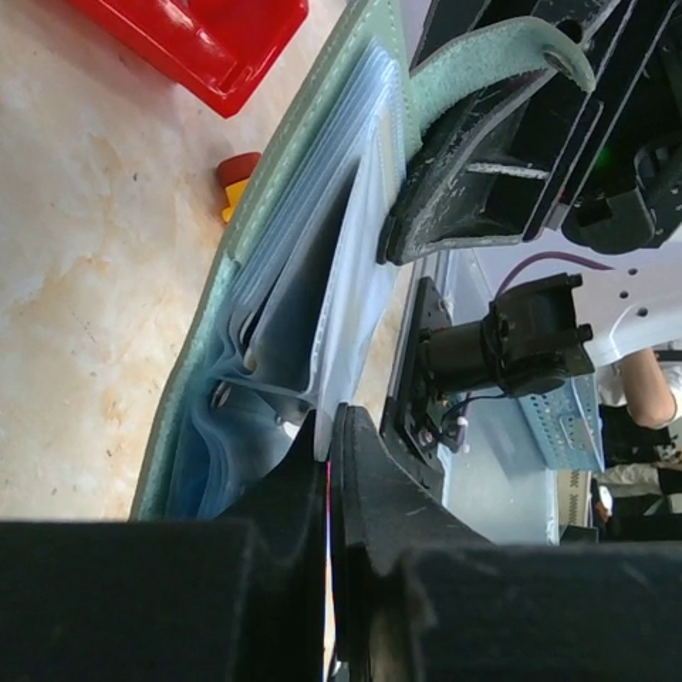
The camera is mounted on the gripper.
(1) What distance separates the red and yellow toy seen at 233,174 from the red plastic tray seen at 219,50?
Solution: about 6.4 centimetres
